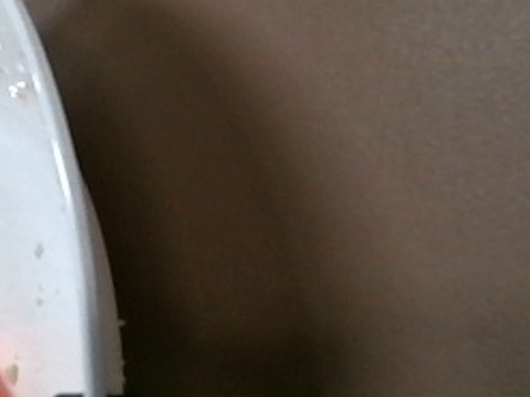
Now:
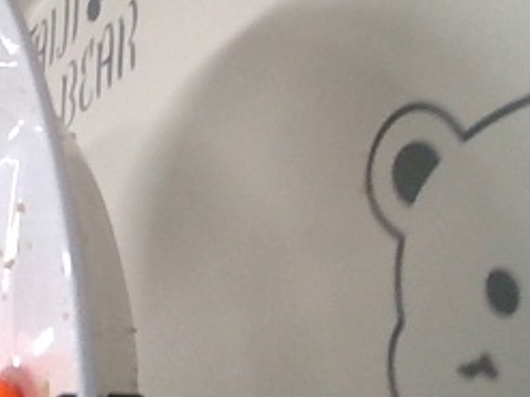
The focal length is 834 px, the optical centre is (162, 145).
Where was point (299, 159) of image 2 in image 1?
out of view
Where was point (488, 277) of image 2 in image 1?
out of view
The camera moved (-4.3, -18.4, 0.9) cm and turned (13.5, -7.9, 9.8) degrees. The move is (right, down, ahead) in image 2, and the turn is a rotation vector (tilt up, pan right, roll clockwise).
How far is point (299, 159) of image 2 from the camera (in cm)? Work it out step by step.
Same point in image 1: out of view, so can't triangulate
Estimated depth ≈ 25.3 cm
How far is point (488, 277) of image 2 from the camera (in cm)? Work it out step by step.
Same point in image 1: out of view, so can't triangulate
Estimated depth ≈ 19.1 cm
